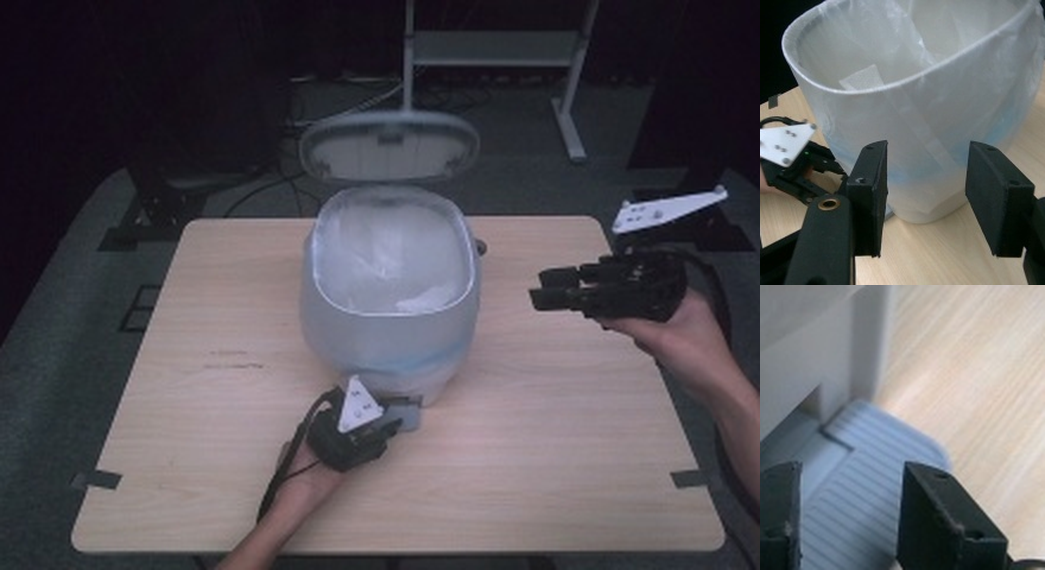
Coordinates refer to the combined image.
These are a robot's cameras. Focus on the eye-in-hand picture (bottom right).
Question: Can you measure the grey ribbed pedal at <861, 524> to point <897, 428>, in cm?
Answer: roughly 3.8 cm

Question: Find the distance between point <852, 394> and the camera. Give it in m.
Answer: I'd say 0.148 m.

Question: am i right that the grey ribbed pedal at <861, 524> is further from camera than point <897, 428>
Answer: no

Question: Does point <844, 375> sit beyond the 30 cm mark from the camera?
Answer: no

